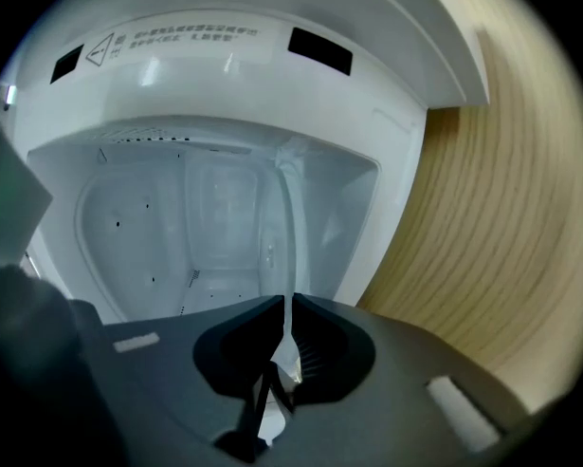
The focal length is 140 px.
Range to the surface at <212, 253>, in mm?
318 millimeters.
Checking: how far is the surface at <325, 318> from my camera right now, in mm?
72 millimeters.
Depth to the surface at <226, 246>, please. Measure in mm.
318 millimeters.
